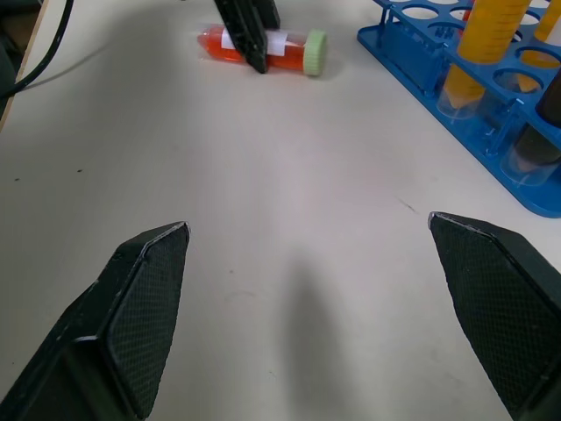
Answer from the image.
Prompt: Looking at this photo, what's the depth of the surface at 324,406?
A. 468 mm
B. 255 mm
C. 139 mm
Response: C

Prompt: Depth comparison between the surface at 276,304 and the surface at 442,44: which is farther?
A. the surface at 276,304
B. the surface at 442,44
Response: B

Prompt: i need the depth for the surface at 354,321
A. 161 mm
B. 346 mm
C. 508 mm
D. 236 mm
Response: A

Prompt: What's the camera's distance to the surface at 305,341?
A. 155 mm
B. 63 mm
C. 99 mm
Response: A

